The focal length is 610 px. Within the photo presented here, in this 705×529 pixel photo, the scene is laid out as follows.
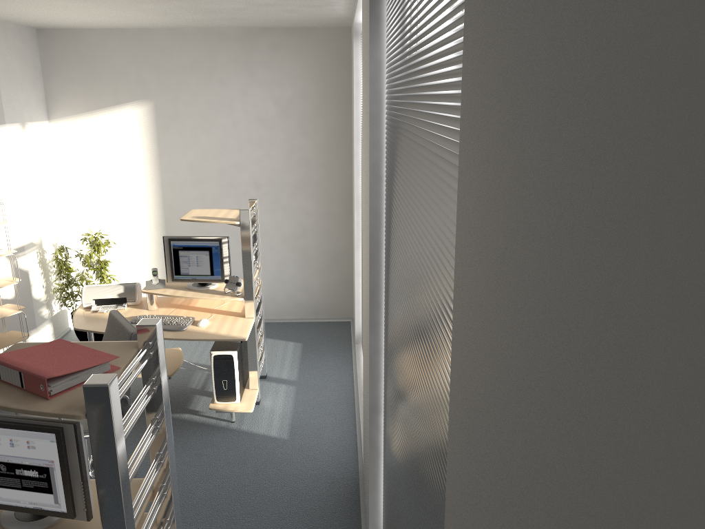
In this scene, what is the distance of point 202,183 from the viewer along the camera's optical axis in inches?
245

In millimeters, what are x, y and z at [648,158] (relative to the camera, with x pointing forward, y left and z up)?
(249, -121, 43)

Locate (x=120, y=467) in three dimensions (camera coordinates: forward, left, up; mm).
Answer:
(1801, 686, -598)

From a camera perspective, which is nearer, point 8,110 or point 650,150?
point 650,150

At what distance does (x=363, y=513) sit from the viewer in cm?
352

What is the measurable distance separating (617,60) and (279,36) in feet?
19.8

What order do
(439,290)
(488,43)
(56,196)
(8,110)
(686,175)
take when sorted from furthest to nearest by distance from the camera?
1. (56,196)
2. (8,110)
3. (439,290)
4. (488,43)
5. (686,175)

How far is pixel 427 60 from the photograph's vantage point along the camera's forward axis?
133cm

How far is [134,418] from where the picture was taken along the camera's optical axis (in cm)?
203

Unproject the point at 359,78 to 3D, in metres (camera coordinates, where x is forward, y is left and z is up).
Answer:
(5.22, -0.06, 1.59)

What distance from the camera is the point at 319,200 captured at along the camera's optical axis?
6.29 meters

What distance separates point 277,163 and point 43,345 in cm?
429

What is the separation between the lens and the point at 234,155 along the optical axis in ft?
20.2

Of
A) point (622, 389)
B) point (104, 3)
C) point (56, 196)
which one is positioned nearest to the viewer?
point (622, 389)

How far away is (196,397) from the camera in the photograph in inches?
195

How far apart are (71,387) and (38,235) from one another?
4.49 meters

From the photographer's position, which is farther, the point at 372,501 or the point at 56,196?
the point at 56,196

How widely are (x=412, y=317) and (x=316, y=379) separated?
12.2 ft

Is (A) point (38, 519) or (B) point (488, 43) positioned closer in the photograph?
(B) point (488, 43)

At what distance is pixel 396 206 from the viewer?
2.12m

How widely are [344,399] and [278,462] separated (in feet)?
3.18

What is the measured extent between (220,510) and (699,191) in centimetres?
380

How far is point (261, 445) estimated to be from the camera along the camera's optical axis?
168 inches
